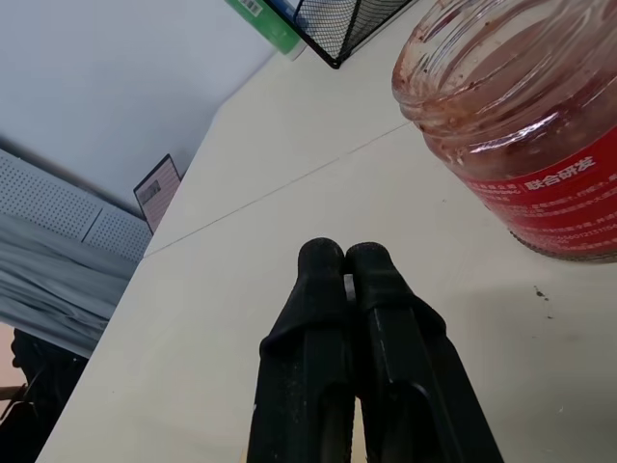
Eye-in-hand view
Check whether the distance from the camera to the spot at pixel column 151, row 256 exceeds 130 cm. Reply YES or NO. NO
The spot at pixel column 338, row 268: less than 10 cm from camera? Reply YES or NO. YES
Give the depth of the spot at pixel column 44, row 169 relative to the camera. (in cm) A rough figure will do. 120 cm
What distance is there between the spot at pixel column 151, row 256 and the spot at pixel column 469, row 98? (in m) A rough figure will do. 0.57 m
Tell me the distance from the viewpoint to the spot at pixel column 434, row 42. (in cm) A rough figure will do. 12 cm
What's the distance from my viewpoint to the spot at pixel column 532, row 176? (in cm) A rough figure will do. 10 cm
